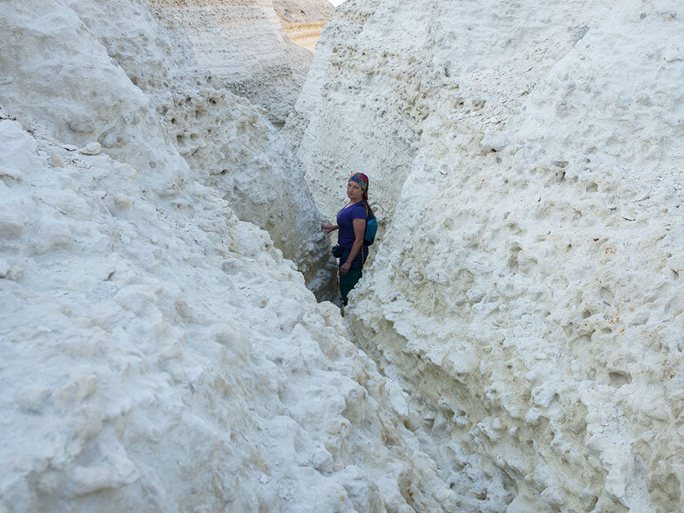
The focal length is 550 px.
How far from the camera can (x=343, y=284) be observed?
15.9ft

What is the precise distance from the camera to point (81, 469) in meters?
1.22

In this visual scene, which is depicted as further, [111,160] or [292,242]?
[292,242]

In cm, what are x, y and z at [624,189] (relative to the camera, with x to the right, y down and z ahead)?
(151, -36, 292)

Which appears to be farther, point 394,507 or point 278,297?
point 278,297

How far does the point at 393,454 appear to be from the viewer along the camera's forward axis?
2325 millimetres

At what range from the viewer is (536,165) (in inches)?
135

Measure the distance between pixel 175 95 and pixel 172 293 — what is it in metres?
2.55

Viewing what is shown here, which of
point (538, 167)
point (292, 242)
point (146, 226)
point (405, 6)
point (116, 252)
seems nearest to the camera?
point (116, 252)

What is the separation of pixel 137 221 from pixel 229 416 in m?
1.06

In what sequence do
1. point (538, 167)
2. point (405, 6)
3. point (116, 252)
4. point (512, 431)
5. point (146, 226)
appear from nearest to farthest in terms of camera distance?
point (116, 252), point (146, 226), point (512, 431), point (538, 167), point (405, 6)

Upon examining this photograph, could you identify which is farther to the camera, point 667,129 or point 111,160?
point 667,129

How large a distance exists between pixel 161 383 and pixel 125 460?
0.26 m

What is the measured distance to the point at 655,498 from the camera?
2139 mm

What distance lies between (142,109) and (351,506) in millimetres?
2328

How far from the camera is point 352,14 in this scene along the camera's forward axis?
670 cm

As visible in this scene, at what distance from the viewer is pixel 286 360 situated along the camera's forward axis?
2.15m

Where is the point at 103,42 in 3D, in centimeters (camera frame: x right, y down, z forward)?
(-154, -138, 354)

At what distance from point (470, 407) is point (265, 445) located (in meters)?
1.82

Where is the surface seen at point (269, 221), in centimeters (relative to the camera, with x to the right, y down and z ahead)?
(-60, -29, 450)

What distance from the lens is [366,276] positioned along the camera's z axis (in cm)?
450

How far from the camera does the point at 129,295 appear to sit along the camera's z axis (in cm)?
169

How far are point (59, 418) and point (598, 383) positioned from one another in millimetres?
2265
